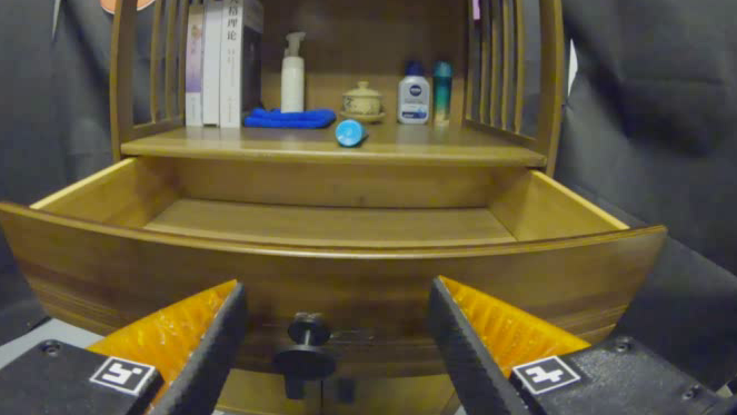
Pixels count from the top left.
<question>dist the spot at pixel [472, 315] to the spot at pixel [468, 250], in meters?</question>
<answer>About 0.040m, straight-line.</answer>
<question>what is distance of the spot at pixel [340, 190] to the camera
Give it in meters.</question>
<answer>About 0.495m.</answer>
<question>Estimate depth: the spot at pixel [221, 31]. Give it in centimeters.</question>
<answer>The camera is 48.4cm from the spot at pixel [221, 31].</answer>
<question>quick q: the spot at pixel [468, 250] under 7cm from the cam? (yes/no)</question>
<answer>No.</answer>
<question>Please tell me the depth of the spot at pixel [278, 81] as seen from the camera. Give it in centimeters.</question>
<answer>I'd estimate 67.1cm.</answer>
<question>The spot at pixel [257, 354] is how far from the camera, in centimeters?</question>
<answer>17.2cm or so.</answer>
